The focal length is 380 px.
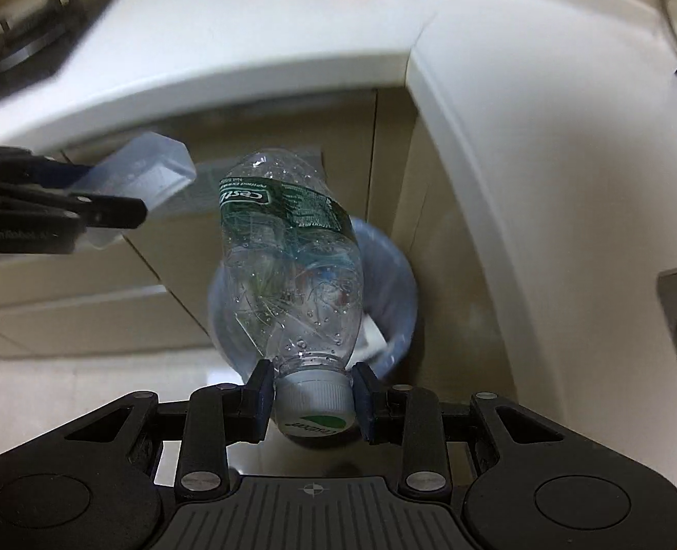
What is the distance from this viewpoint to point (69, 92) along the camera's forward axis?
0.953 ft

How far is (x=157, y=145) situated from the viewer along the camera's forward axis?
0.743ft

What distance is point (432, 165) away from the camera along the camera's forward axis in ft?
1.199

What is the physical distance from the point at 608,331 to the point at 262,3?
446mm

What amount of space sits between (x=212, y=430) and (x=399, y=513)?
0.136ft

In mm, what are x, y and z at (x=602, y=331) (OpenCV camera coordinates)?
(147, 31, 175)

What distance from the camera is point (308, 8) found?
338 mm

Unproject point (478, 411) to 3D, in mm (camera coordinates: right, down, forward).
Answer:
(32, 31, 79)

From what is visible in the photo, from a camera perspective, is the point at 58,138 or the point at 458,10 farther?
the point at 458,10

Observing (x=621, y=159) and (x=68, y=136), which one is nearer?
(x=621, y=159)

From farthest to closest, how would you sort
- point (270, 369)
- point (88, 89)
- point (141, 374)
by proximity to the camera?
point (141, 374) → point (88, 89) → point (270, 369)

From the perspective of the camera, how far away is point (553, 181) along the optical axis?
0.223 metres

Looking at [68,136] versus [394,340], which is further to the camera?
[394,340]

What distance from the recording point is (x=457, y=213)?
325mm

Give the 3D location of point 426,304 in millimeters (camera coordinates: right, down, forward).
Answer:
(105, 35, 449)

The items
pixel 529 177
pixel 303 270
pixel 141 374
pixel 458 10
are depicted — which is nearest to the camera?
pixel 303 270

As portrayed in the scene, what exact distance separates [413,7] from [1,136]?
0.472 meters

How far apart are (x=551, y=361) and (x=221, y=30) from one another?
15.66 inches

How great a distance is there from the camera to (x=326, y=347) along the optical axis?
135 mm

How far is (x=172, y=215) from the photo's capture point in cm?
47.0

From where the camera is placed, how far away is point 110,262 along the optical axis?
1.779 feet

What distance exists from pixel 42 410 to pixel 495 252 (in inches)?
53.18

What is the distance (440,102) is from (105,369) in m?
1.152
